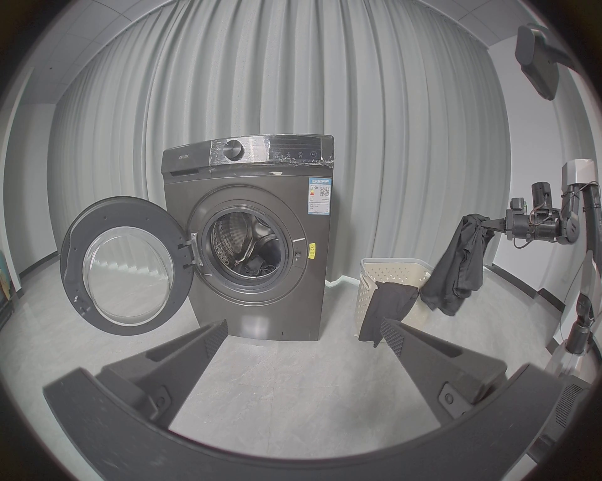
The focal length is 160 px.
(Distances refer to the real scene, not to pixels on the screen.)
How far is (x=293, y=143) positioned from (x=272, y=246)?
1.775 feet

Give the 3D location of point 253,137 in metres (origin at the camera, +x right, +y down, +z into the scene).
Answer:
(-0.139, -0.302, 0.425)

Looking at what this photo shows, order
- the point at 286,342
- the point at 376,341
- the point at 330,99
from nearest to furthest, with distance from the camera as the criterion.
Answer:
the point at 376,341
the point at 286,342
the point at 330,99

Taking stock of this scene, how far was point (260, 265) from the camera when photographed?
2.582 feet

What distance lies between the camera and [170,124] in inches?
31.03

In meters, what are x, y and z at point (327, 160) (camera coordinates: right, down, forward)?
(0.076, -0.226, 0.433)

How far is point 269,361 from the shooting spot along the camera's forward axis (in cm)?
59.5

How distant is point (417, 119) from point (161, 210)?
4.946ft

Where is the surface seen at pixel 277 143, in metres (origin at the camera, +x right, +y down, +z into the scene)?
(-0.069, -0.279, 0.427)

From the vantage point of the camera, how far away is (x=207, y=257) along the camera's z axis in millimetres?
558

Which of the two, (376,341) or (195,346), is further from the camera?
(376,341)

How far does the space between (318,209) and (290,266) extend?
219 millimetres

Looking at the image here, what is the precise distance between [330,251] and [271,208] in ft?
2.341

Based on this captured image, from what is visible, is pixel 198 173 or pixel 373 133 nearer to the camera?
pixel 198 173

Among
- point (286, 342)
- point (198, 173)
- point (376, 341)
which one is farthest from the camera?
point (286, 342)

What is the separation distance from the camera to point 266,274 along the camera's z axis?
0.671 metres

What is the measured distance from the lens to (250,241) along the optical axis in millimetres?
840

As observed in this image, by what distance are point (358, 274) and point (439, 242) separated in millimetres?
795

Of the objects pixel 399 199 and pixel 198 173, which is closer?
pixel 198 173

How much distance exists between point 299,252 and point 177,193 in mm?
478

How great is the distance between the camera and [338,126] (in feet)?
2.827

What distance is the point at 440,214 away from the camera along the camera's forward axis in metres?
1.019

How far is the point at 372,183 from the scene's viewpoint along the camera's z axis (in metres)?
0.978
